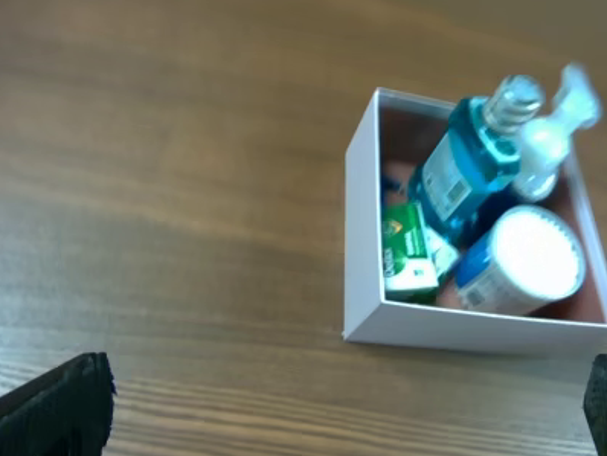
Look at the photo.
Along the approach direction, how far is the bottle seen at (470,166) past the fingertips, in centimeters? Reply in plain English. Along where the gripper points, the separation between its tips and the bottle seen at (470,166) is 28 centimeters.
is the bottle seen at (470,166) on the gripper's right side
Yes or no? Yes
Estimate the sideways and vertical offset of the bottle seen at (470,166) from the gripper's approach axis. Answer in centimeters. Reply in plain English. The sideways and vertical offset from the gripper's axis to the bottle seen at (470,166) is 9 centimeters right and 7 centimeters down.
